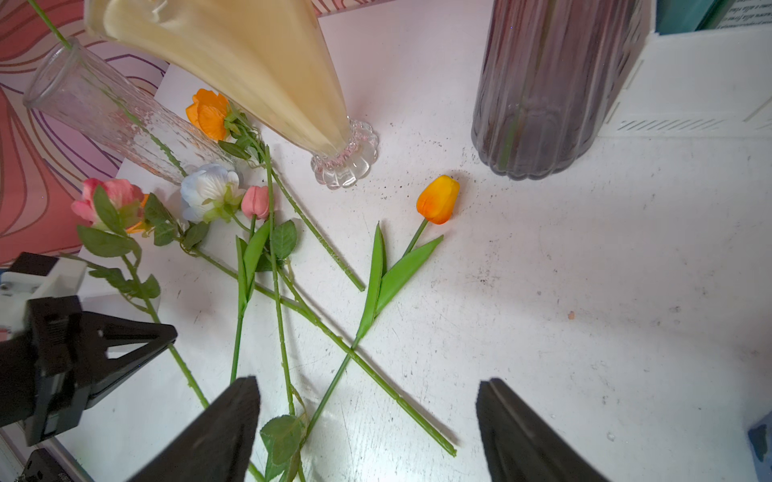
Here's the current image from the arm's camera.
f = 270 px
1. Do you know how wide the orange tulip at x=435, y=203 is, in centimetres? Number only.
3.3
